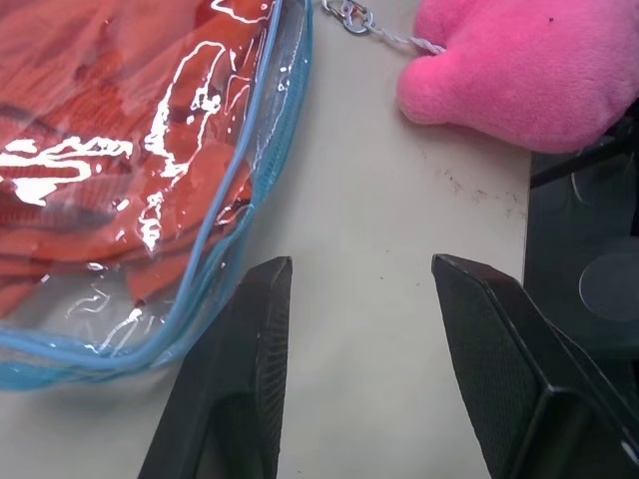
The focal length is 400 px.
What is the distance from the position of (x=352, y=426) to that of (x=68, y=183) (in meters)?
0.128

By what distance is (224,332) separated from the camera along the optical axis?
0.220 feet

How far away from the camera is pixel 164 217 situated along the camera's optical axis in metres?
0.135

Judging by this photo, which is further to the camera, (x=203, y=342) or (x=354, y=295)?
(x=354, y=295)

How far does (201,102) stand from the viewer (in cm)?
14.9

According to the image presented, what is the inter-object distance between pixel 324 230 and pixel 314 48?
10.4cm

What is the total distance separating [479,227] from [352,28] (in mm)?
125

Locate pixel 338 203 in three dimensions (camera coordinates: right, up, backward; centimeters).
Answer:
(0.9, 1.7, -17.7)

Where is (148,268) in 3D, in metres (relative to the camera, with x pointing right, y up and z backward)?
(-0.058, -0.009, -0.133)

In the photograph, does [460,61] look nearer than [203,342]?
No

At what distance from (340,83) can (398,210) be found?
74 millimetres

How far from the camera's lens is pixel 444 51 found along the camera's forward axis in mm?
184

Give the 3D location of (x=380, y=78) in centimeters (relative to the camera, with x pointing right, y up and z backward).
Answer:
(3.1, 8.2, -19.7)

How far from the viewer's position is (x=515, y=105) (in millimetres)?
165

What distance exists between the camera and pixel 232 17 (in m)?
0.159

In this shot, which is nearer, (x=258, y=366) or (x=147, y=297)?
(x=258, y=366)

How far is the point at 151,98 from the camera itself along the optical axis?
0.479 feet

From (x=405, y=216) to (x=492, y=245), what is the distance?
3.9cm

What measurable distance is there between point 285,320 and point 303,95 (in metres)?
0.116

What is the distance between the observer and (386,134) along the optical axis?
187mm

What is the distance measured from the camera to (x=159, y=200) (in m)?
0.137
